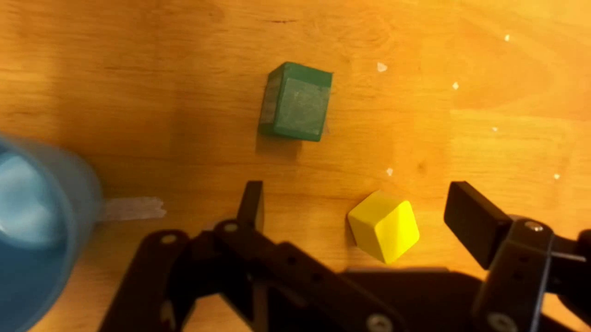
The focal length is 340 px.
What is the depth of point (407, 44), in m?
0.248
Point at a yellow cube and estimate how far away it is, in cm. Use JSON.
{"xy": [386, 226], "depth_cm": 21.8}
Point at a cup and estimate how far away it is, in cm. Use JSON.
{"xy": [82, 184], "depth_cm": 16.9}
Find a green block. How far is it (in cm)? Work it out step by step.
Location: (302, 104)
Opposite edges: (289, 137), (302, 65)
Apparent size = sqrt((302 - 289)**2 + (137 - 65)**2) = 73 px
Physical size ~ 4.0 cm
Depth = focal length * physical size / apparent size = 340 * 4.0 / 73 = 18.6 cm
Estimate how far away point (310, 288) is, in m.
0.082
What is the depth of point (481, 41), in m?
0.265
